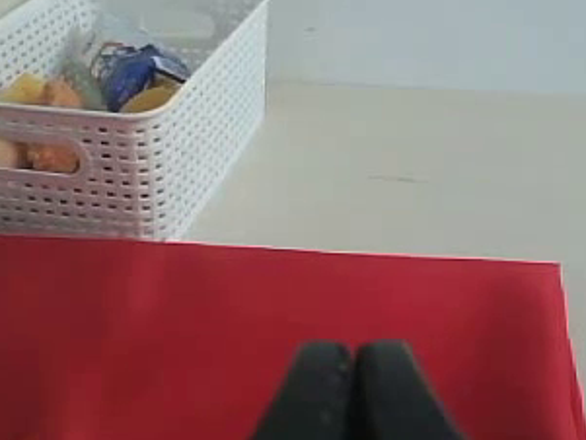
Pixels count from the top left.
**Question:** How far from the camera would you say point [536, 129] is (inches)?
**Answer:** 25.0

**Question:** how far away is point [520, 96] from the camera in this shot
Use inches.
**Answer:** 26.8

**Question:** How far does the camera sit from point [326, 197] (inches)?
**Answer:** 22.4

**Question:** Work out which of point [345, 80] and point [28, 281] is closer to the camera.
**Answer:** point [28, 281]

